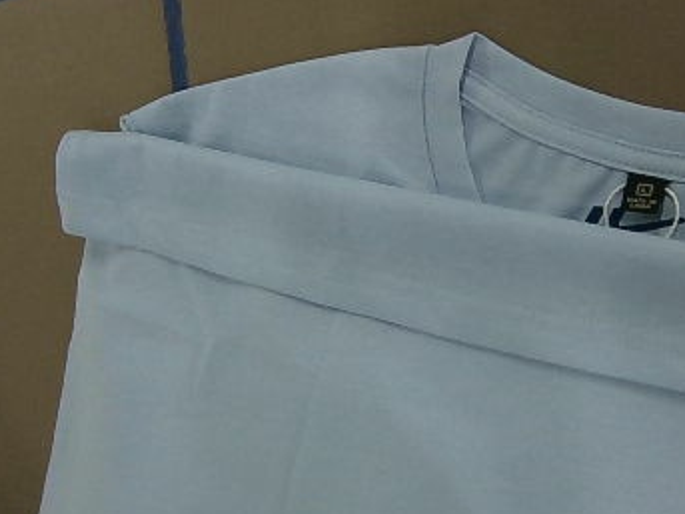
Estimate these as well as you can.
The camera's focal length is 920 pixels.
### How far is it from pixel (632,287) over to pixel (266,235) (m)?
0.160m.

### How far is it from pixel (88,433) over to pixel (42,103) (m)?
0.163m.

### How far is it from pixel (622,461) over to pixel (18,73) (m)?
0.346m.

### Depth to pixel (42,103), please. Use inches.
18.5in.

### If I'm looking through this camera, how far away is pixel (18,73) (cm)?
47.9cm.

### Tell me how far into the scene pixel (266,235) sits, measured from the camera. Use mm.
402mm.

